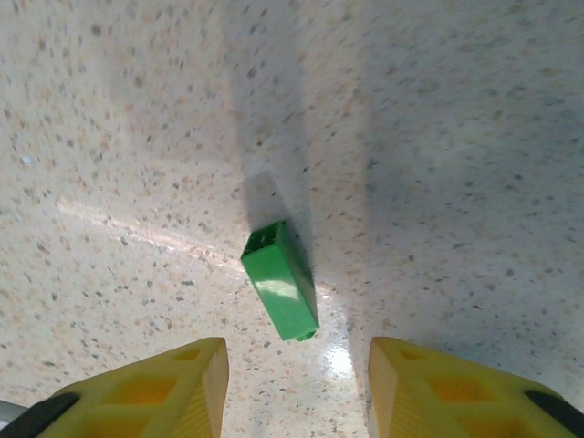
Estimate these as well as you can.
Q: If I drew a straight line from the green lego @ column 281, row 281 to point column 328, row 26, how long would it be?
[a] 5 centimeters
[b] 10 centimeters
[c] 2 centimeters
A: b
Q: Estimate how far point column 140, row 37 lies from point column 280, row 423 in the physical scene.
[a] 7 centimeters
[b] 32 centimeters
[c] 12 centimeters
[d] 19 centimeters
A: d
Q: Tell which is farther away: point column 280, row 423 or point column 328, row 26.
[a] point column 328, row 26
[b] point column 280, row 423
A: b
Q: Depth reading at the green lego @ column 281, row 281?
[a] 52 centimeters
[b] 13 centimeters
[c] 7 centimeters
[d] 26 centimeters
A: b
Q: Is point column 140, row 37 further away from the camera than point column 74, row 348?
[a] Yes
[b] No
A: b
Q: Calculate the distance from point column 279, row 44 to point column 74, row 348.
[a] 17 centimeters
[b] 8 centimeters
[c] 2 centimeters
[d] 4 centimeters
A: a
